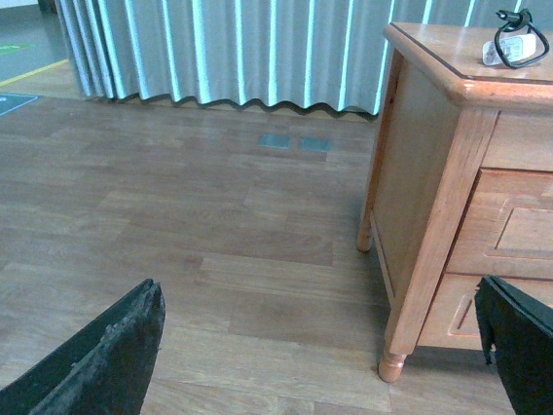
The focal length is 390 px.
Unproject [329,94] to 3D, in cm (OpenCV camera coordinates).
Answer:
(25.6, -54.1, 188.0)

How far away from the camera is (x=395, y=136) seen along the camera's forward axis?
70.7cm

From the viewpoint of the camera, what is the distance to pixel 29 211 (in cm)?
110.7

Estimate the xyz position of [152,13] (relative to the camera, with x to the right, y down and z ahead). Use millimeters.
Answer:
(-552, -865, 1742)

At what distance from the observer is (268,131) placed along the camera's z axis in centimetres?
171.7

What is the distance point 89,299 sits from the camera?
82.2cm

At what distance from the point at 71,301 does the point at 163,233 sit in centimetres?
28.8

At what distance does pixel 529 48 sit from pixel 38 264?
101.9cm

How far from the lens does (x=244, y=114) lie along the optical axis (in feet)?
6.245

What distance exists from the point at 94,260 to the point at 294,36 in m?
1.319

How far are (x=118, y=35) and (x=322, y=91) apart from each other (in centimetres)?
98.7

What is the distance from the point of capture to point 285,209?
1.154 meters

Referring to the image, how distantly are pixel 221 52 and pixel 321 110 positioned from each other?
56.9cm

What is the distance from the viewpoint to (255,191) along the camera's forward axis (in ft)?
4.078

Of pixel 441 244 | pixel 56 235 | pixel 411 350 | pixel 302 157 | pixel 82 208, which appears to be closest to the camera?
pixel 441 244

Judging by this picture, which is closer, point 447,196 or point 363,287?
point 447,196

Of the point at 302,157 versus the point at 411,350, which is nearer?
the point at 411,350

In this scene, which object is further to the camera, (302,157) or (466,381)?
(302,157)

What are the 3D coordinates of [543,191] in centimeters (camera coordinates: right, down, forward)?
(30.5, -1.8, 43.8)

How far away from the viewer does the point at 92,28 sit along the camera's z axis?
1.764m

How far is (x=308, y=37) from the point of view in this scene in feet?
5.698

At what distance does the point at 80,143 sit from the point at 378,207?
1.247 m

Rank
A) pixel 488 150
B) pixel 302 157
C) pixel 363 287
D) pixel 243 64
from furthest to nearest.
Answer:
1. pixel 243 64
2. pixel 302 157
3. pixel 363 287
4. pixel 488 150
